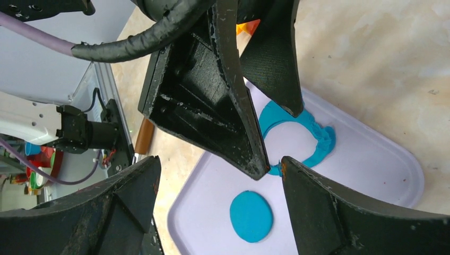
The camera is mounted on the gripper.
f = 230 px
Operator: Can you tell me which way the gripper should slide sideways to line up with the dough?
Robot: right
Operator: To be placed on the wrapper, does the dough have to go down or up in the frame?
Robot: down
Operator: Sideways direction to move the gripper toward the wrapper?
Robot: right
